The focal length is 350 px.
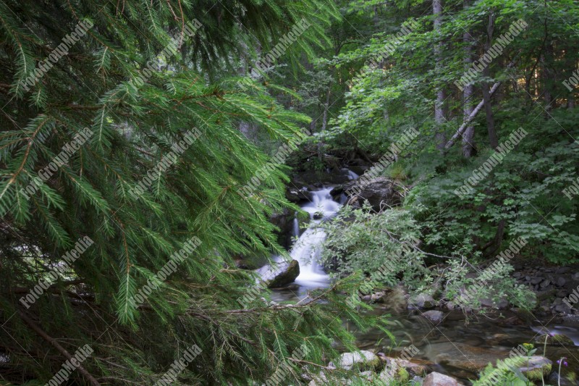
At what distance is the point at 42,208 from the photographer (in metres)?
1.13

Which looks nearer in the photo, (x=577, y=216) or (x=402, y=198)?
(x=577, y=216)

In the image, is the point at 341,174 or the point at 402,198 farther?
the point at 341,174

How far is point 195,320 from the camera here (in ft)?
6.44

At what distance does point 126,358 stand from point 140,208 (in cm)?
68

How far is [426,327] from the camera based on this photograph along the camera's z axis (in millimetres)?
6984

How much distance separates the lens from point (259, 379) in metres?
1.90

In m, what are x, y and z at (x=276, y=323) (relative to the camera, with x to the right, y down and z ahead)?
(-0.07, 0.75, 2.01)

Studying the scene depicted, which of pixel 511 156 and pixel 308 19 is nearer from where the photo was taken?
pixel 308 19

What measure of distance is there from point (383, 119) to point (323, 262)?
384cm

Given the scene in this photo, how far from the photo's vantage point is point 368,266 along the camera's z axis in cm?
679

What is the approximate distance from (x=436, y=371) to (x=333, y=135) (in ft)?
17.5

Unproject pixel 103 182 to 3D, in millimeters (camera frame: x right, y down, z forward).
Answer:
(-750, -41, 1394)

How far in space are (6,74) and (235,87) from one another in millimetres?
1042

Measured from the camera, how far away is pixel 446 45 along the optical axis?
7863 mm

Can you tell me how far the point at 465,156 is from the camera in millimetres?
8359

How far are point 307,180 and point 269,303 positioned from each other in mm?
13492

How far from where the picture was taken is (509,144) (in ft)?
23.0

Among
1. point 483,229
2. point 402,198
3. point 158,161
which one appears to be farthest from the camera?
point 402,198

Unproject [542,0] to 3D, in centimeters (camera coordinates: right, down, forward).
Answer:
(423, -322, 579)

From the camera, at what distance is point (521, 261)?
8523 millimetres

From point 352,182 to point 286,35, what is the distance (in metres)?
11.7

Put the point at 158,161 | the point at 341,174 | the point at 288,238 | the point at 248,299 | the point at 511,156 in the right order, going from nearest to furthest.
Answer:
1. the point at 158,161
2. the point at 248,299
3. the point at 511,156
4. the point at 288,238
5. the point at 341,174
